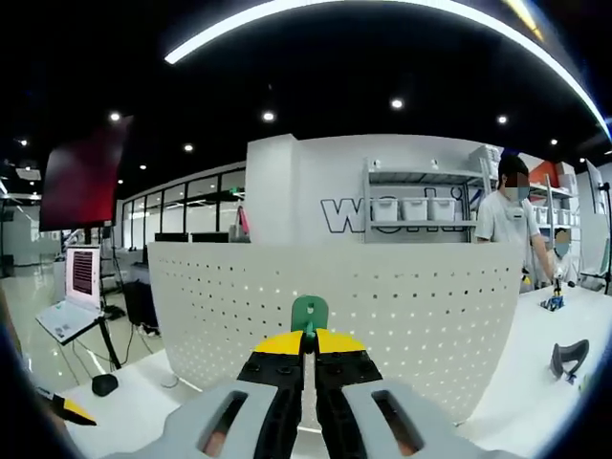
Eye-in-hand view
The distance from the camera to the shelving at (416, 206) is 6ft.
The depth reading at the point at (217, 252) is 1ft.
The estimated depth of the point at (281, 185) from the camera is 9ft.
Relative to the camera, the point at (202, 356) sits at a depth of 1ft.
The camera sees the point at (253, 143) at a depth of 9ft.
